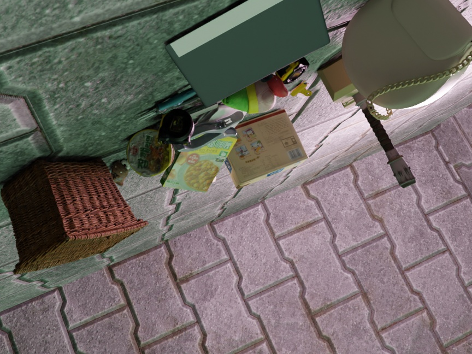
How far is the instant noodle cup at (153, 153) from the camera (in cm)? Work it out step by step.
Opposite edges: (150, 128), (150, 176)
True size parallel to the image plane ≈ 10.4 cm
Size in pixels = 176 - 128 = 48 px
Focal length ≈ 500 px
Distance from the camera = focal length * true size / size in pixels = 500 * 10.4 / 48 = 108.3 cm
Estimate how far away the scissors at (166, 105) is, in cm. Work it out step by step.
Opposite edges: (136, 118), (195, 92)
True size parallel to the image plane ≈ 12.2 cm
Size in pixels = sqrt((195 - 136)^2 + (118 - 92)^2) = 64 px
Distance from the camera = focal length * true size / size in pixels = 500 * 12.2 / 64 = 95.3 cm
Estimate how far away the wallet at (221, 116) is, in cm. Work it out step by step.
Opposite edges: (195, 125), (246, 113)
True size parallel to the image plane ≈ 11.9 cm
Size in pixels = sqrt((246 - 195)^2 + (125 - 113)^2) = 52 px
Distance from the camera = focal length * true size / size in pixels = 500 * 11.9 / 52 = 114.4 cm
